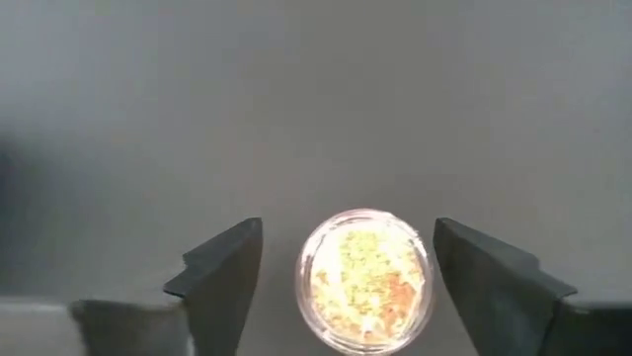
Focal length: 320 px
Operator: For pixel (376, 218) and pixel (270, 123), which is farther from the camera?
Robot: Pixel (270, 123) sits farther back.
Operator: Does the camera see pixel (122, 167) at a greater distance than pixel (374, 296)? (Y/N)
Robot: Y.
Operator: How far is pixel (173, 247) from me, looking through this camera? No need to be exact.
Robot: Depth: 144 mm.
Operator: How far does the camera sit from pixel (344, 21)? No need to be exact.
Robot: I'd estimate 176 mm.
Operator: What's the range from the camera to pixel (137, 170)? No need to be exact.
Robot: 155 mm from the camera.
